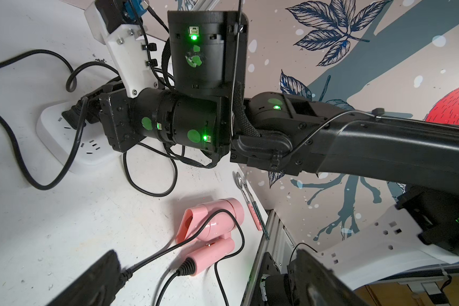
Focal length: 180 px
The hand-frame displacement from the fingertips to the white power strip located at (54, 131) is 19.4 cm to the left, 1.0 cm up and 15.8 cm forward.
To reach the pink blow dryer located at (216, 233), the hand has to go right.
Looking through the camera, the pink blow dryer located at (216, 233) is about 34.2 cm away.
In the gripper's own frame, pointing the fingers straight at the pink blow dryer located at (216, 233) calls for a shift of 2.1 cm to the right and 19.0 cm down.
